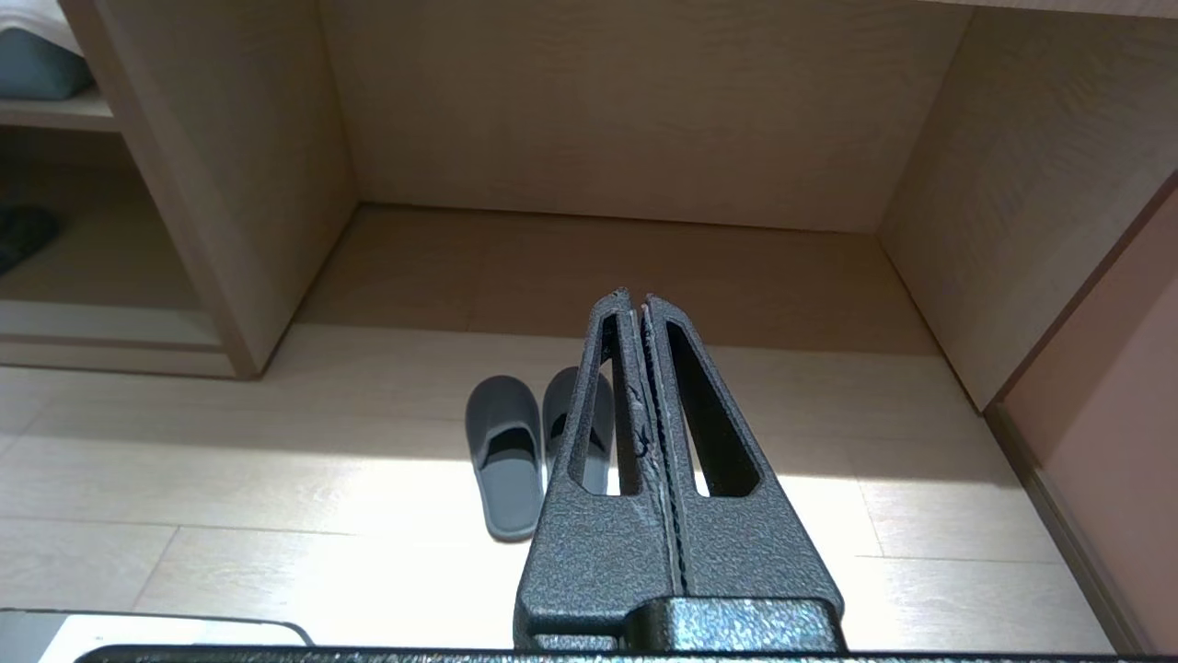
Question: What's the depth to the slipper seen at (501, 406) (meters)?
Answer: 0.860 m

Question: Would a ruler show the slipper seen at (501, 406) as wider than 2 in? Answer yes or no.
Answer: Yes

